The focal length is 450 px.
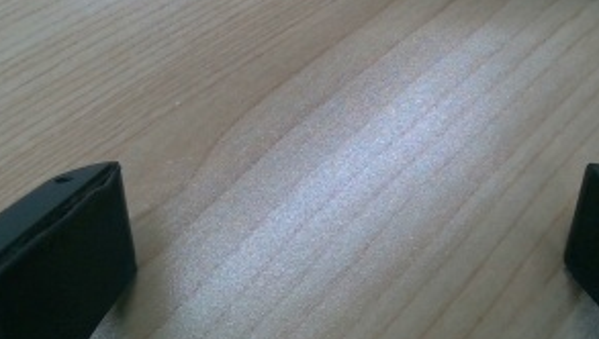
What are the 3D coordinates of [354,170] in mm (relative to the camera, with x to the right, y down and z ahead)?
(13, 0, 104)

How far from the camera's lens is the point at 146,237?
0.324ft

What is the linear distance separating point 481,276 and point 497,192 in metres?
0.02

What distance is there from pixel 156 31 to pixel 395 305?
3.68 inches

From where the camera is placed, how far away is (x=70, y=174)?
0.259 feet

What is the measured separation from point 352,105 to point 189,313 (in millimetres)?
62

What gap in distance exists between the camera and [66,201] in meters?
0.07

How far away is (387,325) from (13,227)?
68 millimetres

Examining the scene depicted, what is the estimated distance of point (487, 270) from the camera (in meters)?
0.09

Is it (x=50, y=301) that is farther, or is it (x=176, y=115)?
(x=176, y=115)

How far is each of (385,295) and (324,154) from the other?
35mm

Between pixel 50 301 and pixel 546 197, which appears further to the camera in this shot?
pixel 546 197

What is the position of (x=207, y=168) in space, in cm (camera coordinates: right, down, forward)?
(-2.1, 0.0, 10.5)

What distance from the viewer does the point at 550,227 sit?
0.10 meters

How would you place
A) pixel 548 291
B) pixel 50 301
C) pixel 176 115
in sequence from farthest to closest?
pixel 176 115 → pixel 548 291 → pixel 50 301

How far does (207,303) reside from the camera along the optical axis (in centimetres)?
9.2

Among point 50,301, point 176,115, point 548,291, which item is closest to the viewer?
point 50,301

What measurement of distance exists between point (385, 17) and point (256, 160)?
55 millimetres

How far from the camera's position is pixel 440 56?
0.384ft

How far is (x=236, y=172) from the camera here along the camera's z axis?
10.5 centimetres

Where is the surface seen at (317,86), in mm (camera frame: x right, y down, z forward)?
(5, -21, 114)

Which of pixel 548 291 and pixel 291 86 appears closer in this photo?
pixel 548 291

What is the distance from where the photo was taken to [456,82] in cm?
11.3
